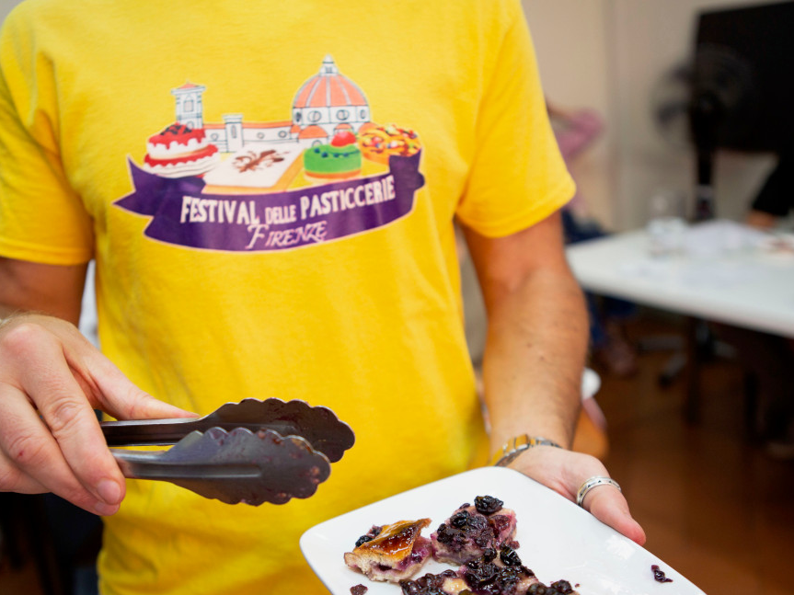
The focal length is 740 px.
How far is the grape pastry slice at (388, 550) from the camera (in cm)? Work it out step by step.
Endpoints: (344, 554), (431, 554)
True span ~ 9.1 cm
Span in pixels = 431 - 344 = 87 px
Distance = focal length * true span / span in pixels = 740 * 9.1 / 87 = 77.4 cm
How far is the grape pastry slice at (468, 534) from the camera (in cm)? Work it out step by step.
Endpoints: (433, 556), (514, 512)
True span ~ 9.9 cm
Span in pixels = sqrt((514 - 433)**2 + (556 - 512)**2) = 92 px
Distance = focal length * true span / span in pixels = 740 * 9.9 / 92 = 79.6 cm
